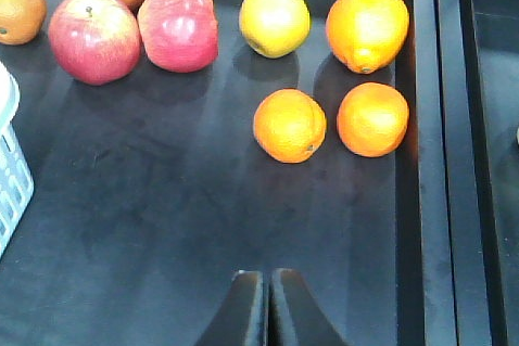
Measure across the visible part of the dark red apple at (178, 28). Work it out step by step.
Real size: about 8.3 cm
Edges: (141, 36), (216, 20)
Size in the image = sqrt((216 - 141)^2 + (36 - 20)^2) = 77 px
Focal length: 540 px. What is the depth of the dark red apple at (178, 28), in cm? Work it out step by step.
Distance = focal length * real size / size in the image = 540 * 8.3 / 77 = 58.2 cm
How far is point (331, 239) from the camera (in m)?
0.53
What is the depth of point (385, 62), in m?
0.62
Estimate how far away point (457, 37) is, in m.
0.61
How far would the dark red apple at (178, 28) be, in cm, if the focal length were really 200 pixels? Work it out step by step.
Distance = focal length * real size / size in the image = 200 * 8.3 / 77 = 21.6 cm
